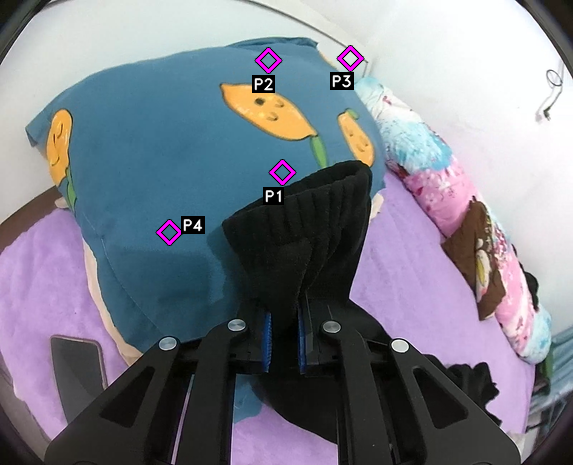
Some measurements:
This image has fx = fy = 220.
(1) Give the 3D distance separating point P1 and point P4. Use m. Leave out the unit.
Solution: 0.101
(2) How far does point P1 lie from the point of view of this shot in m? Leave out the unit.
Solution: 0.178
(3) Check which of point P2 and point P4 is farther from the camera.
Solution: point P2
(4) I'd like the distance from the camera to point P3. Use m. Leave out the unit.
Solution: 0.673
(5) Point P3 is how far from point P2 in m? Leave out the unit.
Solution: 0.695
